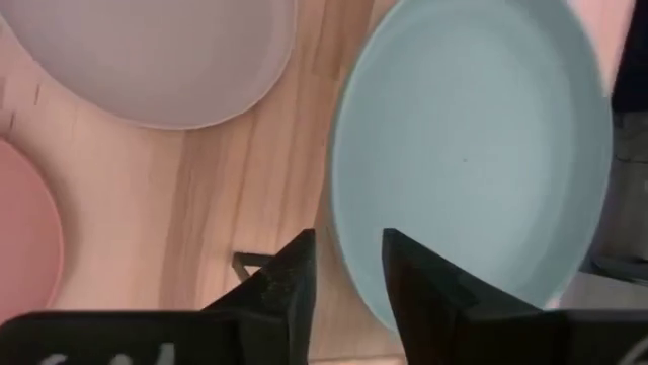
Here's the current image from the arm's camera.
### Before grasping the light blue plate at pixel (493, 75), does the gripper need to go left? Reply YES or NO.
NO.

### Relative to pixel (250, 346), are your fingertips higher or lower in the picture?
Higher.

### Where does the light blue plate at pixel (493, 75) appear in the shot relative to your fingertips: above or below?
Above.

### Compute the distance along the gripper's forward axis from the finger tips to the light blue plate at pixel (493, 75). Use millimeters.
91 mm.

